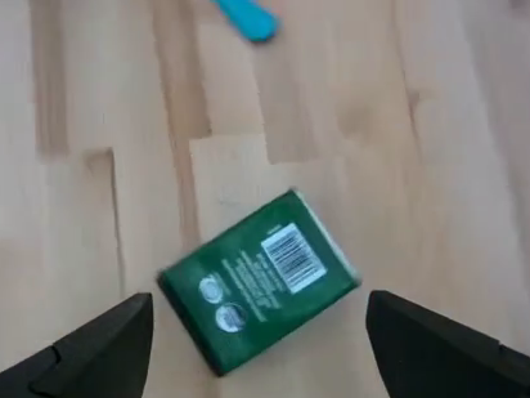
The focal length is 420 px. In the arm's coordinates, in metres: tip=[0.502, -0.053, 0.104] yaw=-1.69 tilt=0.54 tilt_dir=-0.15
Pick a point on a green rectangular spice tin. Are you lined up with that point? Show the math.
Green rectangular spice tin: pixel (261, 278)
Going straight down, the gripper lands at: (242, 312)
Gap right in the picture ≈ 0.009 m
Gap up in the picture ≈ 0.016 m
Picture right, in the arm's axes = (cos(yaw), sin(yaw)) = (cos(-1.69), sin(-1.69)) = (-0.119, -0.993)
Picture up, in the arm's axes = (-sin(yaw), cos(yaw)) = (0.993, -0.119)
Move = gap right × picture right + gap up × picture up = 0.009 × (-0.119, -0.993) + 0.016 × (0.993, -0.119) = (0.015, -0.011) m
New position = tip + move = (0.502, -0.053) + (0.015, -0.011) = (0.517, -0.064) m
Length of the move = √(0.015² + (-0.011)²) = 0.019 m
Lined up (within 0.02 m)? 0.019 < 0.02, so yes
